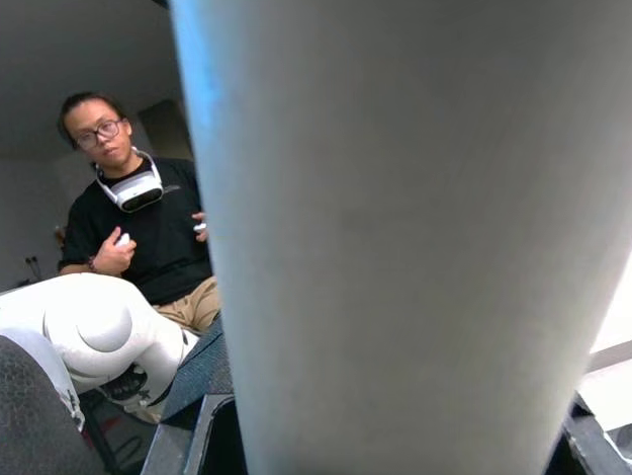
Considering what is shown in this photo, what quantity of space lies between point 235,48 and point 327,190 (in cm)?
1.7

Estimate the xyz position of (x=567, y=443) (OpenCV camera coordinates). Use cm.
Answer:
(3.8, 3.1, 6.2)

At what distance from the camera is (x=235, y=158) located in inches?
1.85

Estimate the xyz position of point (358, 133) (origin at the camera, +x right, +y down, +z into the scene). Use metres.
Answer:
(0.004, -0.010, 0.040)

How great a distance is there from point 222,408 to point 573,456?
2.10 inches

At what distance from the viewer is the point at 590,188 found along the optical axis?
0.042 m

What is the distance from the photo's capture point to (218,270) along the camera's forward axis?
59 mm

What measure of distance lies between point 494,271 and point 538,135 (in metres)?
0.015

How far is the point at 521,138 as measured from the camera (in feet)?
0.128

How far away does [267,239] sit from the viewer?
49 mm

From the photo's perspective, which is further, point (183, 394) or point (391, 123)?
point (183, 394)

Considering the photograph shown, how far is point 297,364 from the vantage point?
5.4 cm

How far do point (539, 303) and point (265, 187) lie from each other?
3.4cm

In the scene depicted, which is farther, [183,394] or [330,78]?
[183,394]

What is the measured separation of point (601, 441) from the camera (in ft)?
0.205

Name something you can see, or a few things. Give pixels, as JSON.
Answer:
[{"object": "seated person", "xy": [144, 225]}]

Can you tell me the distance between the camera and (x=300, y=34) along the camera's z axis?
0.039 m
